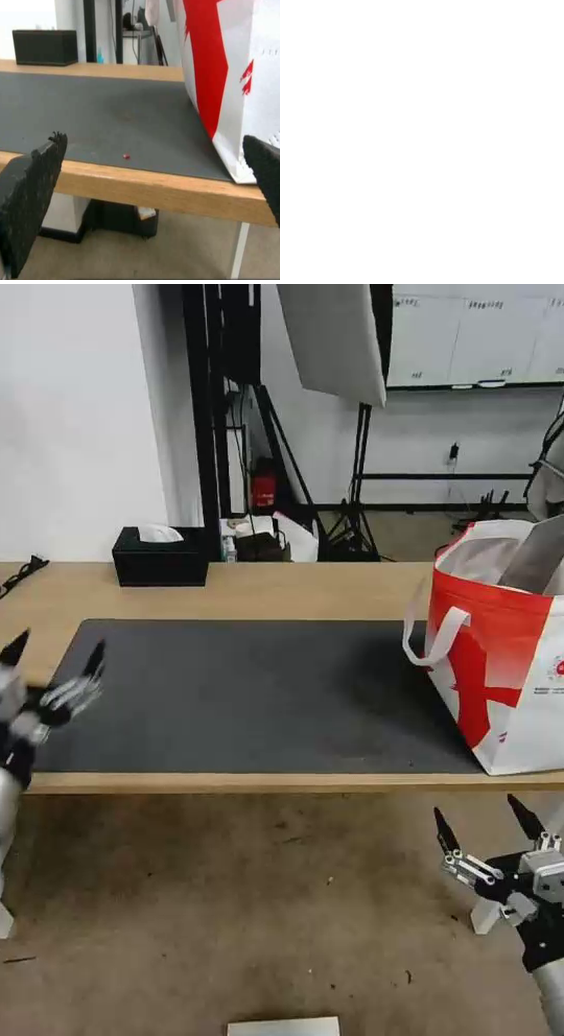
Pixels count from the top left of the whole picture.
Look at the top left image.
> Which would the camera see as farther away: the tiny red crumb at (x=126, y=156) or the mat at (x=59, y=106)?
The mat.
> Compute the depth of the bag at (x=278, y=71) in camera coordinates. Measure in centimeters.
Roughly 19.9 centimeters.
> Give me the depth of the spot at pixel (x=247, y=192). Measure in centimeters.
Roughly 22.8 centimeters.
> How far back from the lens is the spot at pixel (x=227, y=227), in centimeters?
Roughly 130.7 centimeters.
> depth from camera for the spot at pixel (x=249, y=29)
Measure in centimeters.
Roughly 19.5 centimeters.
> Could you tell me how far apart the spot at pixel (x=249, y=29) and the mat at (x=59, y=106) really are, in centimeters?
Roughly 34.5 centimeters.
